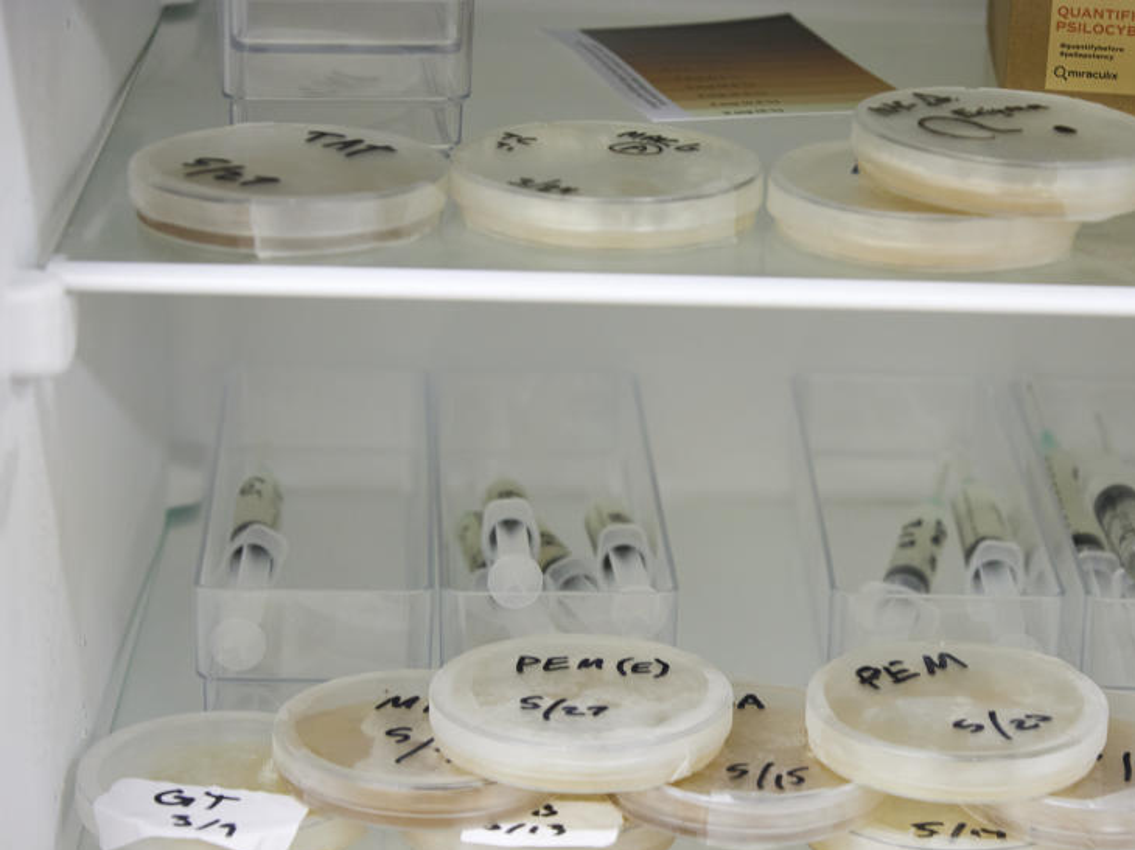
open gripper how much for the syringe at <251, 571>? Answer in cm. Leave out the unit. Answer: 1.8
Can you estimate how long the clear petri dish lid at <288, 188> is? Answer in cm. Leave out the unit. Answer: 9.3
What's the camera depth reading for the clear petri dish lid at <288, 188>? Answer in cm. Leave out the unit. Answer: 79.6
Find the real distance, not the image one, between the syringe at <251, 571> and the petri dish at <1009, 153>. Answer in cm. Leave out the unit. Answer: 30.8
